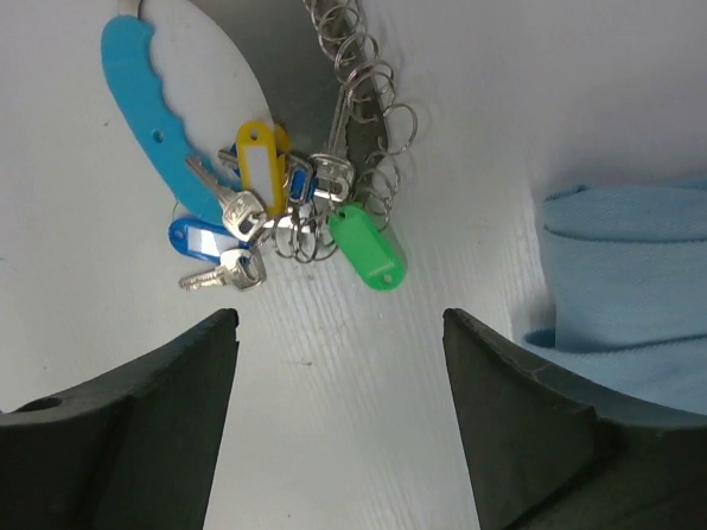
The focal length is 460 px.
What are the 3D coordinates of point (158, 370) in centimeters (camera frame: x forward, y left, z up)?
(9.1, 3.9, -2.1)

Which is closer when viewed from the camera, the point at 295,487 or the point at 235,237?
the point at 235,237

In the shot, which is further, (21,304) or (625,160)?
(21,304)

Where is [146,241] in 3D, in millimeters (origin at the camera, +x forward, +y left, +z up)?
(259, 117, 13)

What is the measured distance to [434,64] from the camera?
0.203 meters

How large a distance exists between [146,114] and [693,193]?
0.799ft

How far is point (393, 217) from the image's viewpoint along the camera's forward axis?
0.225 metres

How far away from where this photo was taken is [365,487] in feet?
0.889

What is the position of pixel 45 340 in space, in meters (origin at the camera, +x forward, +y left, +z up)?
(0.296, 0.200, -0.049)

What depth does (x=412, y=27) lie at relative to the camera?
0.201 metres

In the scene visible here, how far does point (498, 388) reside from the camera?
0.317 feet

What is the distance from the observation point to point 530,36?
19.3cm

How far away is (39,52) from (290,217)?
6.43 inches

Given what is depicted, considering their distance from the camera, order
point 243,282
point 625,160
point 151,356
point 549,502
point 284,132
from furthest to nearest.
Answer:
point 243,282
point 284,132
point 625,160
point 151,356
point 549,502

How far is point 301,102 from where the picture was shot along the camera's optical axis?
0.220 metres

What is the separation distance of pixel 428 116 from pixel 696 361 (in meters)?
0.144

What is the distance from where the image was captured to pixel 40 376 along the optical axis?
305 mm

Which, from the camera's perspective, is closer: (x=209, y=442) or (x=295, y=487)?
(x=209, y=442)

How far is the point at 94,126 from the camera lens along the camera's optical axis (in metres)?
0.247

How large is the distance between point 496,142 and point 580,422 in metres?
0.165

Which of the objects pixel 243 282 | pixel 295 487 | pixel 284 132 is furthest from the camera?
pixel 295 487

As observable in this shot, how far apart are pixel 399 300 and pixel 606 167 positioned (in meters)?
0.111

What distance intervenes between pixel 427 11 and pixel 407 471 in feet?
0.771
